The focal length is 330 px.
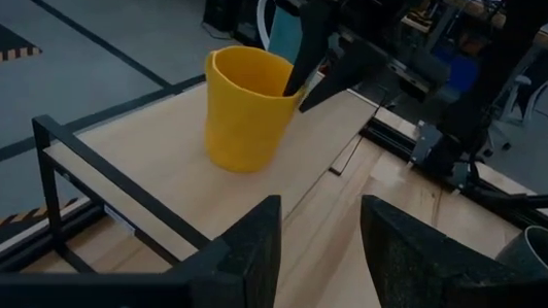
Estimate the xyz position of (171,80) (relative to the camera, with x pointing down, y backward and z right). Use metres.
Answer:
(-0.483, -2.243, -0.672)

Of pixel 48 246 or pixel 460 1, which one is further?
pixel 460 1

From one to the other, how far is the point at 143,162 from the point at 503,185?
78.5 cm

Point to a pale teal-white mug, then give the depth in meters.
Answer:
[284, 29], 0.454 meters

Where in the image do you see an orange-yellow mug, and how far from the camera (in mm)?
(246,105), 278 mm

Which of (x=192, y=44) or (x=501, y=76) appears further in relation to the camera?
(x=192, y=44)

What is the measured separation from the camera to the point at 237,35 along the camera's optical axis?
2.98 m

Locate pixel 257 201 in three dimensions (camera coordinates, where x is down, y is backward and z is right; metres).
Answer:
(0.045, -0.316, -0.016)

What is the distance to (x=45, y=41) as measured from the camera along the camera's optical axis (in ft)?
7.15

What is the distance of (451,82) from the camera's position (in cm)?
266.2

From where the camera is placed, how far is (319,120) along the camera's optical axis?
45.8 cm

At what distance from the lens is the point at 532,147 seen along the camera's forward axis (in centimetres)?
295.1

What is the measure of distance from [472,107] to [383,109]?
29.2 cm

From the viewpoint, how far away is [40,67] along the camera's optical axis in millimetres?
1970

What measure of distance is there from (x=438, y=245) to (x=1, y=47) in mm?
2593

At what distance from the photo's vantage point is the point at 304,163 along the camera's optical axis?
37.9cm

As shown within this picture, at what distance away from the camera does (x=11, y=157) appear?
1470 mm

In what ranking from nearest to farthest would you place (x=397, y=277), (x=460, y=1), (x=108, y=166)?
(x=397, y=277), (x=108, y=166), (x=460, y=1)

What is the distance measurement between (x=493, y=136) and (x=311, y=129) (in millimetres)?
3144
